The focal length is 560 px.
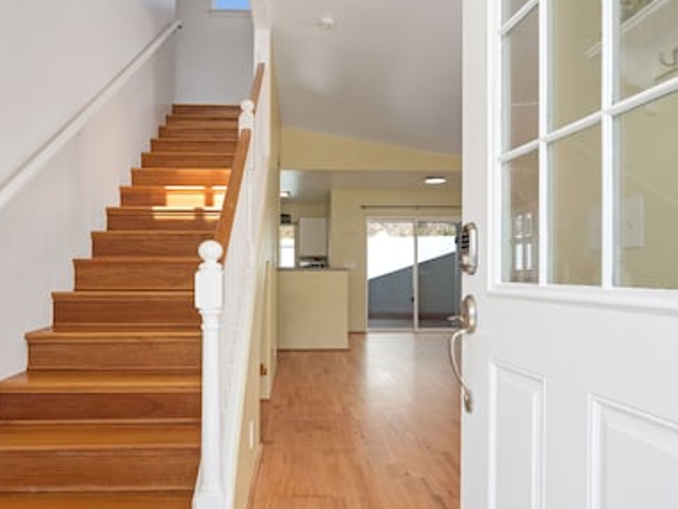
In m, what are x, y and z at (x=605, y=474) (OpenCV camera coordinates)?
(0.41, 0.34, 0.86)

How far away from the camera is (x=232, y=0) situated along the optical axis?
6.82 meters

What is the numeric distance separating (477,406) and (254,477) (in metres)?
1.75

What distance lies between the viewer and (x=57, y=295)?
2914 mm

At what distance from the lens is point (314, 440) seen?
11.4 feet

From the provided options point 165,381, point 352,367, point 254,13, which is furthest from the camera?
point 352,367

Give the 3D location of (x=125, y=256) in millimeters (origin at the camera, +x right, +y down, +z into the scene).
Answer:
(-1351, 15, 3479)

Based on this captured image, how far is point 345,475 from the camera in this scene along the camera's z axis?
112 inches

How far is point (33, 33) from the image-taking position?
8.91ft

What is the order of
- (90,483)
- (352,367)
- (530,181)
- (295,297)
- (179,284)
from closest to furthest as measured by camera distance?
(530,181)
(90,483)
(179,284)
(352,367)
(295,297)

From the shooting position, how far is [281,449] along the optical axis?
325 centimetres

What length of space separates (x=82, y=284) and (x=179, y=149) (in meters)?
2.04

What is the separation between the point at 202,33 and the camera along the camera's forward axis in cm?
666

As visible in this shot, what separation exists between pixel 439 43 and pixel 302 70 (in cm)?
133

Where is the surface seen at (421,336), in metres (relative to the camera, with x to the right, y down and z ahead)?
(1.31, 1.32, 8.93)

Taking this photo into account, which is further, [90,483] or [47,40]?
[47,40]

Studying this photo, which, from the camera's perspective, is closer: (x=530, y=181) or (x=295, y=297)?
(x=530, y=181)

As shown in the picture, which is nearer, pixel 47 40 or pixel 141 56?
pixel 47 40

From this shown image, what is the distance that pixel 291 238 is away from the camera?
11000 mm

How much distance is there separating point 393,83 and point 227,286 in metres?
3.83

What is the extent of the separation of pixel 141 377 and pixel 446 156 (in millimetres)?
5529

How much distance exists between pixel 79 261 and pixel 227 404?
1.63 m

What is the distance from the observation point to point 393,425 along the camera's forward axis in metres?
3.82
